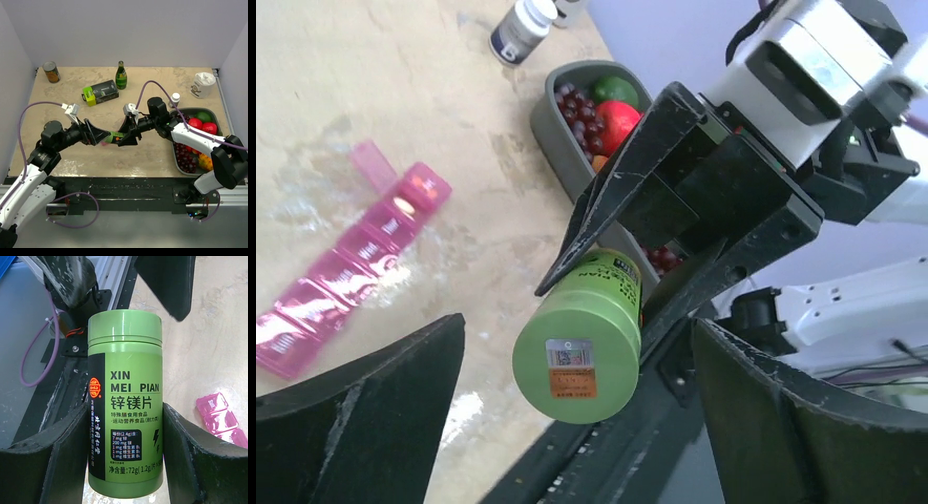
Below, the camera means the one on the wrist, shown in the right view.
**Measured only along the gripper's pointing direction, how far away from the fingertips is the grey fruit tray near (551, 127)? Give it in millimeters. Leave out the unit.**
359

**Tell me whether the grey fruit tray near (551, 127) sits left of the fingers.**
Yes.

